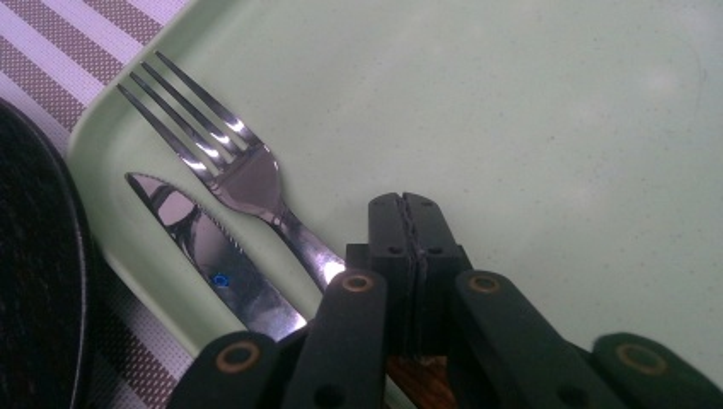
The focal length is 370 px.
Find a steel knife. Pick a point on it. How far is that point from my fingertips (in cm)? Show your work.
Where the fingertips would meet: pixel (393, 229), depth ≈ 11.4 cm
Steel knife: pixel (205, 247), depth ≈ 12.0 cm
Forward = object depth - fingertip depth = 12.0 - 11.4 = 0.6 cm
Right of the fingertips ≈ -6.0 cm
Down from the fingertips ≈ 0.7 cm
Straight-line distance = √(forward² + right² + down²) = √(0.6² + (-6.0)² + 0.7²) = 6.1 cm
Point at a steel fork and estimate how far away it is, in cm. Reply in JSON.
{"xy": [237, 167], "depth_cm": 12.6}
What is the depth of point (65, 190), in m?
0.110
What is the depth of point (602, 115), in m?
0.115
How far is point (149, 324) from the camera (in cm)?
12.0
